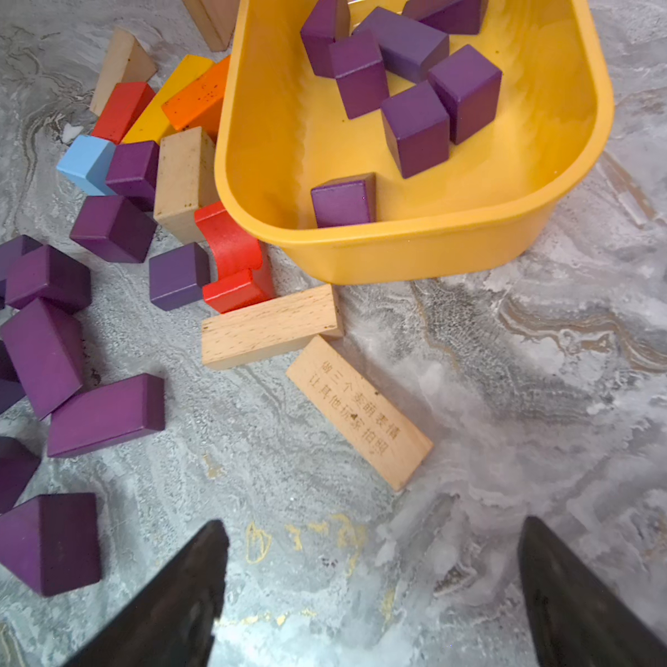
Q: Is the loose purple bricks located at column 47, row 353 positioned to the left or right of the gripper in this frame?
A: Left
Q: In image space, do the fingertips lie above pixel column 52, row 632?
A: Yes
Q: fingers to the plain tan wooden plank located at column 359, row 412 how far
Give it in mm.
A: Approximately 77 mm
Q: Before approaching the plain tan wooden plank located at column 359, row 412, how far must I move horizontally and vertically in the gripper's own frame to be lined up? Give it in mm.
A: 4 mm to the left; 21 mm down
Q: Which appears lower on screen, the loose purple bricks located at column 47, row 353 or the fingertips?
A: The fingertips
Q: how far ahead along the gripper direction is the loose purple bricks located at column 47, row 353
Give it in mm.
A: Approximately 119 mm
